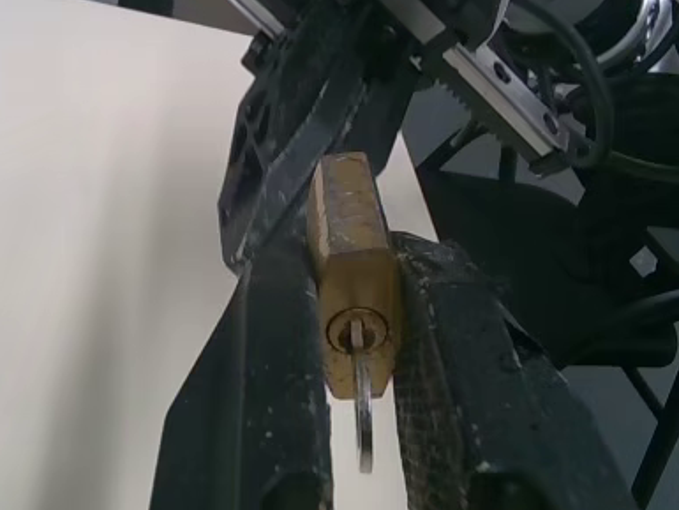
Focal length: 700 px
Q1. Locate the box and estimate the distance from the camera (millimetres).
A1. not visible

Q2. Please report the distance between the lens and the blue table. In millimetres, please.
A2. blue table not found

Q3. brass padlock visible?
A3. yes

